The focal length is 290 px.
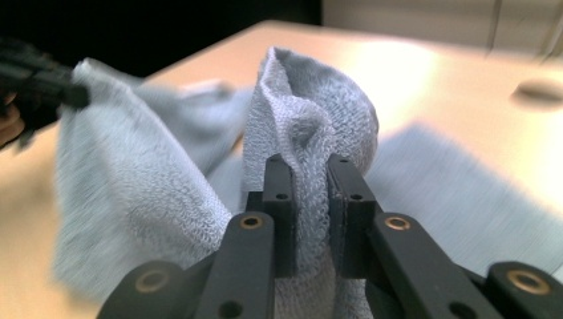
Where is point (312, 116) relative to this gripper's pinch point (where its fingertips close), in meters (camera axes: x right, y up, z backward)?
(0.004, 0.024, -0.005)

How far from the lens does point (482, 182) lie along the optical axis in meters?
0.248

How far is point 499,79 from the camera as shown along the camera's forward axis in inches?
14.10

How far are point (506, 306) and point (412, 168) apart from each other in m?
0.239

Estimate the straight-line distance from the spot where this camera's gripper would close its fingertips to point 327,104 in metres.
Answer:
0.041

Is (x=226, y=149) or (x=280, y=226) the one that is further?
(x=226, y=149)

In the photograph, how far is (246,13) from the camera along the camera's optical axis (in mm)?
1090

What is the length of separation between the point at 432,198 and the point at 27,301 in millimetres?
350

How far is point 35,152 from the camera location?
421mm

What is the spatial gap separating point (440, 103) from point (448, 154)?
93mm

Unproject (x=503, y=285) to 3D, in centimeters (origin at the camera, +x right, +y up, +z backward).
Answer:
(4.0, -2.3, -5.2)

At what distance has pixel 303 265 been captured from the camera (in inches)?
3.64

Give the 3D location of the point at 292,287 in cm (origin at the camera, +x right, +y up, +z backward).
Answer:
(0.4, -4.1, -9.1)

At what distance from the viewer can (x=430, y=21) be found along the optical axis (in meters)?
1.324

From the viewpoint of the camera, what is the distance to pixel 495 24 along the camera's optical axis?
1175 millimetres

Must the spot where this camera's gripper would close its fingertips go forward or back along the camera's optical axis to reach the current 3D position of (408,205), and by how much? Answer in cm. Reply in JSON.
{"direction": "forward", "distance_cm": 13.1}

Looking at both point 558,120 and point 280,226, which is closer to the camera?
point 280,226

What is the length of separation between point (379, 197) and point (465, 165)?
0.089 metres

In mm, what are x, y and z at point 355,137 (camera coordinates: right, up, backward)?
(32, 9, -125)

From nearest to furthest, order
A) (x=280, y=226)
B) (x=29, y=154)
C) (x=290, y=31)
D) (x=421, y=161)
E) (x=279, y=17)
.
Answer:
(x=280, y=226), (x=421, y=161), (x=29, y=154), (x=290, y=31), (x=279, y=17)

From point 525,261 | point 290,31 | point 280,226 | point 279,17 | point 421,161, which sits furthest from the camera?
point 279,17

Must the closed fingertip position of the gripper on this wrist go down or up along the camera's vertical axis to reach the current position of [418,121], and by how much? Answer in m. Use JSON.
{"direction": "up", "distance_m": 0.049}

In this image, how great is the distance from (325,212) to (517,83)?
38.5 cm

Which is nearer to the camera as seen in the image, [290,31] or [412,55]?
[412,55]

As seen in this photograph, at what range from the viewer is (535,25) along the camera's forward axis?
111.5 centimetres

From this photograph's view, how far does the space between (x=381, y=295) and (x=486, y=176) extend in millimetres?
245

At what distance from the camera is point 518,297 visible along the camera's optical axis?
1.93 inches
